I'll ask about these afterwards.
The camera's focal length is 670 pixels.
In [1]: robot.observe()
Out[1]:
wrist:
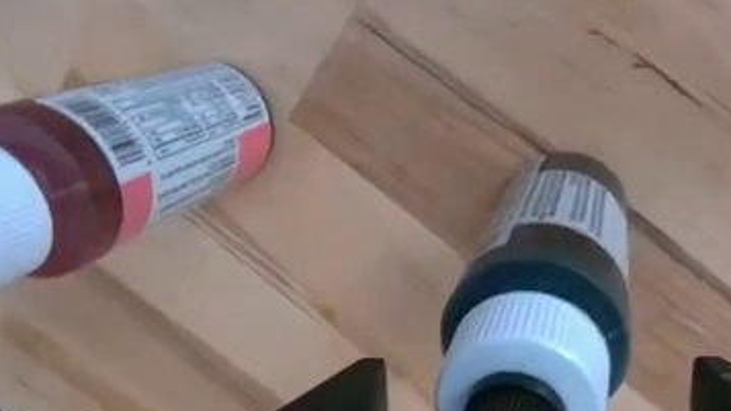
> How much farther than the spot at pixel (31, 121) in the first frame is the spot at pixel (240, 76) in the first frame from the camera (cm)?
6.0 cm
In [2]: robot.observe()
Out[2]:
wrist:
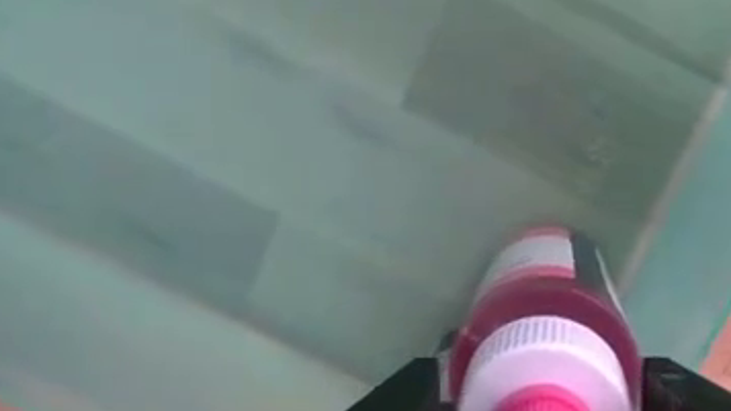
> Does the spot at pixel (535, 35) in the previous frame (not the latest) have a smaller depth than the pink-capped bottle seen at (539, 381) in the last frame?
No
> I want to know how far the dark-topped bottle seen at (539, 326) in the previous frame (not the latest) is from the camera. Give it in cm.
9.9 cm
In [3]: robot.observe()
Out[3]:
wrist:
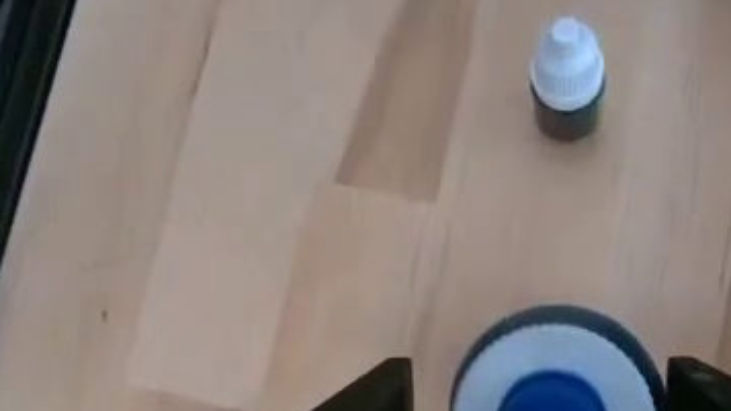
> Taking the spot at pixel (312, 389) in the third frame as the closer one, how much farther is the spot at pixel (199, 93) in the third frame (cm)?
3.2 cm
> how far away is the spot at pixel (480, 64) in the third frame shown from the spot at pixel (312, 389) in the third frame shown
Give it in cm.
10.5 cm
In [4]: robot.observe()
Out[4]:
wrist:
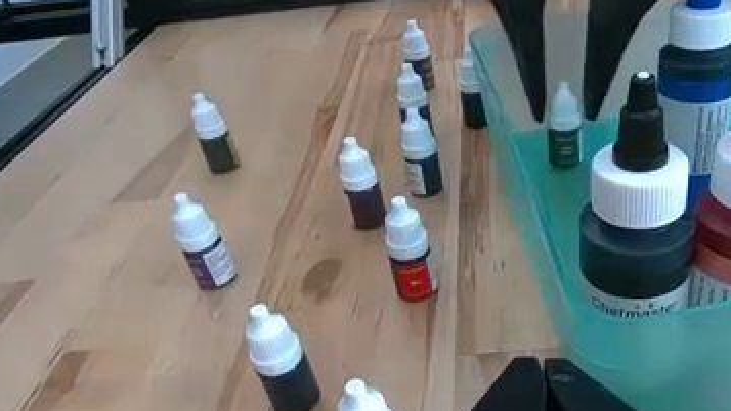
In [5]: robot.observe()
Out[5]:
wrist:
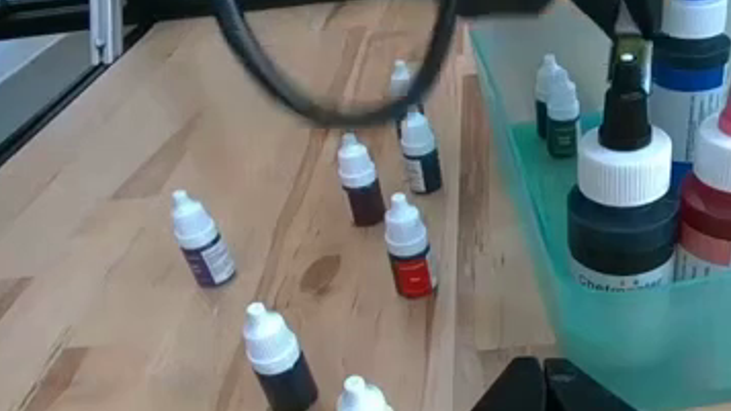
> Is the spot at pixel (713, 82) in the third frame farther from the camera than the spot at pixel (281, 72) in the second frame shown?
No
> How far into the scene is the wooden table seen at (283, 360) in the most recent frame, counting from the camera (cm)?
23.9 cm
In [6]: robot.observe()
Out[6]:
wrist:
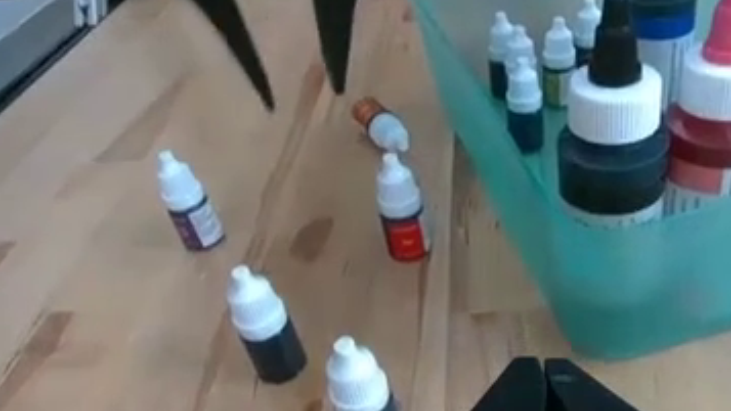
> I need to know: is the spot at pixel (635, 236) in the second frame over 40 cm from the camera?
No
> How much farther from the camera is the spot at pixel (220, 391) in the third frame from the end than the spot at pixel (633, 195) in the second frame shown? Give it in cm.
9.1 cm
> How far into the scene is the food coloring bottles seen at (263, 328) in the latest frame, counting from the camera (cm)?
23.7 cm
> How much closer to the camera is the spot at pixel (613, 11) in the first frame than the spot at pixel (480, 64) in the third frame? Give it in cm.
3.3 cm
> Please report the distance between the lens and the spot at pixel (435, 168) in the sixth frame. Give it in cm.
35.1 cm
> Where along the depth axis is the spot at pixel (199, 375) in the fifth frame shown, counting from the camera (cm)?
28.4 cm
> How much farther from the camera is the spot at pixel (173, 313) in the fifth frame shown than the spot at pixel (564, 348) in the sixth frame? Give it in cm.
9.0 cm
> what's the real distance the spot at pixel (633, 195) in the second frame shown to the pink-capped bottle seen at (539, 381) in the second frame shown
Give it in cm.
10.4 cm
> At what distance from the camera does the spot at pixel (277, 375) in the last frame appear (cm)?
24.9 cm
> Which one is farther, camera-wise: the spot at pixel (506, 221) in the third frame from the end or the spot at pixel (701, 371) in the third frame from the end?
The spot at pixel (506, 221) in the third frame from the end
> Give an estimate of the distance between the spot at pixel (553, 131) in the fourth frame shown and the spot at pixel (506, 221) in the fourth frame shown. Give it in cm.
6.4 cm
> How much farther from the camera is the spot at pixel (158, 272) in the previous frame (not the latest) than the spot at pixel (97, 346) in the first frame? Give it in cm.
9.6 cm
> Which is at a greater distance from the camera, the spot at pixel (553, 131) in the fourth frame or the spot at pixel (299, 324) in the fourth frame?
The spot at pixel (553, 131) in the fourth frame
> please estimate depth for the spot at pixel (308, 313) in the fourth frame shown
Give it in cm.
30.5 cm
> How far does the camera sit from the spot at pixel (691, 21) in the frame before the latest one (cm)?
27.3 cm
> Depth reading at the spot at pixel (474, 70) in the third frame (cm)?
19.6 cm
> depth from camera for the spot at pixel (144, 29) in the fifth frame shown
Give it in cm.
72.1 cm
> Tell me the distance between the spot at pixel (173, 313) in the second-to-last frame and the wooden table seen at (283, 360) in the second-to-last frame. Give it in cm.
10.3 cm
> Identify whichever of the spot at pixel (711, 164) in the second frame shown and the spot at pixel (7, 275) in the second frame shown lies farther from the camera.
The spot at pixel (7, 275) in the second frame shown
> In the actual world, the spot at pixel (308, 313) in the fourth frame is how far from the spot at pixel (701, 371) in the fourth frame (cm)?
17.4 cm
